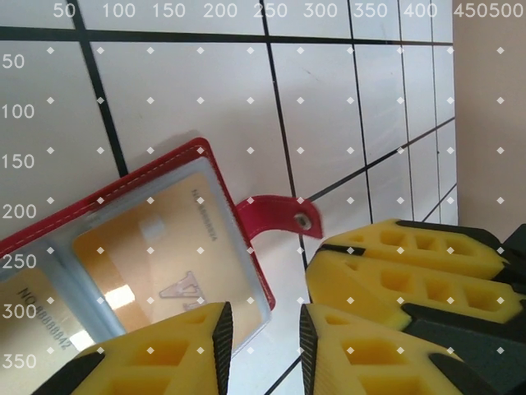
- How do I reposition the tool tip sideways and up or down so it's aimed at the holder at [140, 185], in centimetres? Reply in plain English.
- For a straight-on approach to the holder at [140, 185], shift the end effector 4.9 cm left and 2.1 cm up.
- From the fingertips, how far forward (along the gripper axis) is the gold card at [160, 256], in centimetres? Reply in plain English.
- To be level with the gold card at [160, 256], the gripper must still advance 3.4 cm.
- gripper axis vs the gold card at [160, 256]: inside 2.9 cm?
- no
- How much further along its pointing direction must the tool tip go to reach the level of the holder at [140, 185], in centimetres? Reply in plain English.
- The forward distance from the fingertips along the approach axis to the holder at [140, 185] is 4.6 cm.
